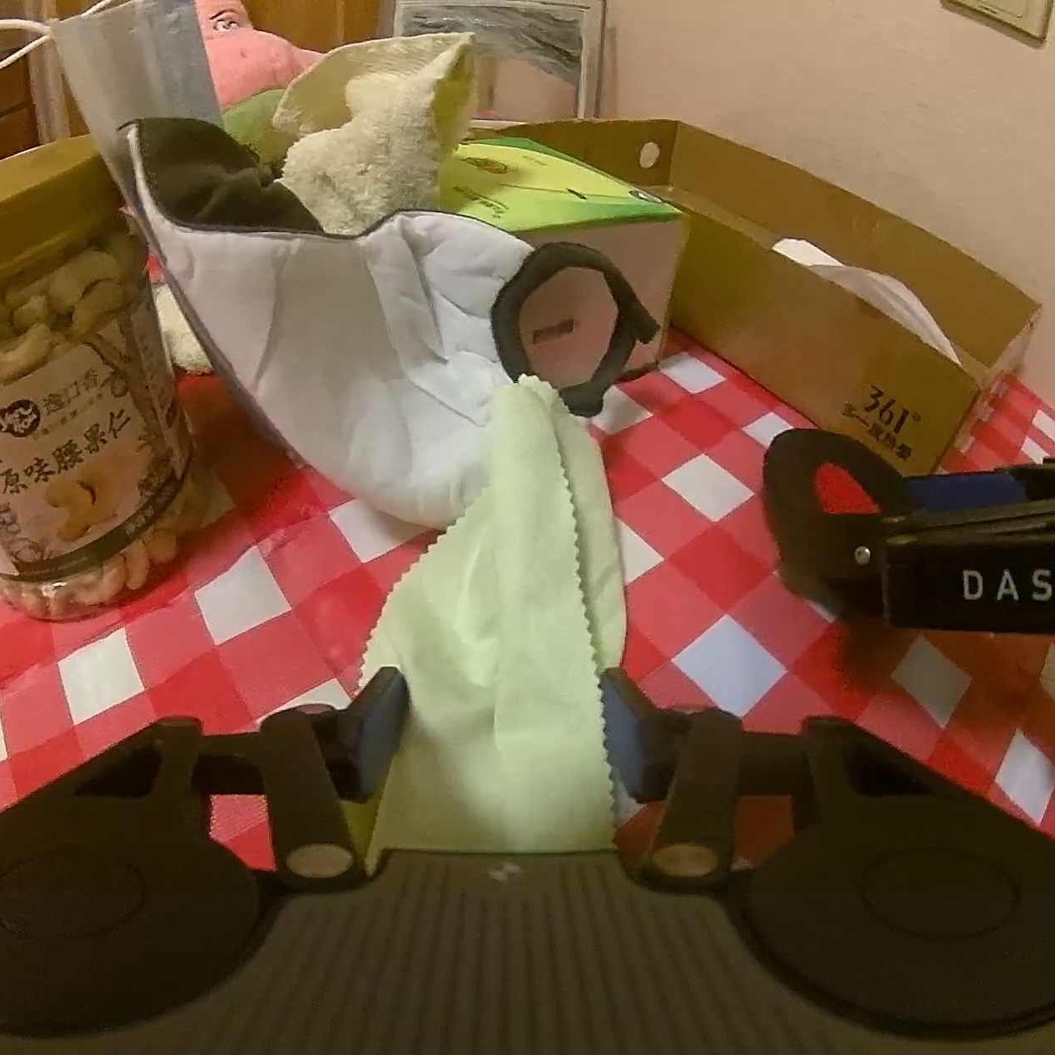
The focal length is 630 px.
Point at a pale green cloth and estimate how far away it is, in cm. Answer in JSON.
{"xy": [511, 586], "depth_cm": 15.5}
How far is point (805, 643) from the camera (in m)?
0.187
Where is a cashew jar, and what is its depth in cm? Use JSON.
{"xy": [34, 402], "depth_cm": 12.8}
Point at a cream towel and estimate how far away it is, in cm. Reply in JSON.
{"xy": [386, 159], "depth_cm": 17.8}
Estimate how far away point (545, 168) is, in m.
0.236
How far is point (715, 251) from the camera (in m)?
0.263
